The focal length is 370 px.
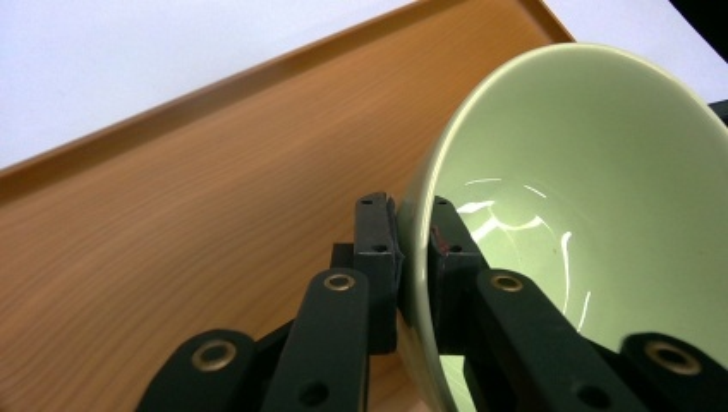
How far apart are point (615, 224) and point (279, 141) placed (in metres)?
0.16

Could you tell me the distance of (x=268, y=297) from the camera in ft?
0.53

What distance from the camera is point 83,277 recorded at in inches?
5.58

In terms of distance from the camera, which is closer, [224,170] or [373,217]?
[373,217]

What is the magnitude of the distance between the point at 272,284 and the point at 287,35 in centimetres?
13.9

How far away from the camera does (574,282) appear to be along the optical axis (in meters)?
0.18

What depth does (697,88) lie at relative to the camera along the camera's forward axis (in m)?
0.33

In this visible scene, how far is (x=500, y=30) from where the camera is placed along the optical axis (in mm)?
268

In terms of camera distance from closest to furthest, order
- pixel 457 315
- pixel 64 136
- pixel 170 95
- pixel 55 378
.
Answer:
1. pixel 457 315
2. pixel 55 378
3. pixel 64 136
4. pixel 170 95

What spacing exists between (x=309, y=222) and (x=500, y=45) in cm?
19.2

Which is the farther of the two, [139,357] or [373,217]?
[139,357]

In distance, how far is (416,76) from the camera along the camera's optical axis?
0.751ft

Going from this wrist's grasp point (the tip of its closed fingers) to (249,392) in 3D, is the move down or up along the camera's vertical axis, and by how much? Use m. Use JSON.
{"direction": "down", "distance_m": 0.021}

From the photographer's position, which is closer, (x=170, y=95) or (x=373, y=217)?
(x=373, y=217)

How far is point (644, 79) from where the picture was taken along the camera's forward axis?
0.12 metres

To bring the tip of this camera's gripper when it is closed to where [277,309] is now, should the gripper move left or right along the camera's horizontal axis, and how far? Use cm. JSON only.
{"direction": "left", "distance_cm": 4.7}

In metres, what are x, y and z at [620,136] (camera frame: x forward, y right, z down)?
(0.145, 0.100, -0.027)

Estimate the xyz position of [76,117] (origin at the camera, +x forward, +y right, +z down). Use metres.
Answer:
(0.160, -0.125, -0.038)

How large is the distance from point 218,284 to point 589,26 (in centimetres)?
34.1

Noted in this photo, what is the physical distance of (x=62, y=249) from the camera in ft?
0.47

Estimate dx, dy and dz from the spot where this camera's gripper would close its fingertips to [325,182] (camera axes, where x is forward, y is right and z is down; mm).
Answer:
(74, -29, -19)

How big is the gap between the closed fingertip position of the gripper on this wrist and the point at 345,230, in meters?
0.07

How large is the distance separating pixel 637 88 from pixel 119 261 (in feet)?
0.65

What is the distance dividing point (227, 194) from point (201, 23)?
3.82 inches

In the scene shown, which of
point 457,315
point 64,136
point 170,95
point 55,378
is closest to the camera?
point 457,315

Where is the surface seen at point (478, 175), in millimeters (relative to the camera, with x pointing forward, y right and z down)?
(170, 52, -14)

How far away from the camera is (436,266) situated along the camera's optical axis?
79mm
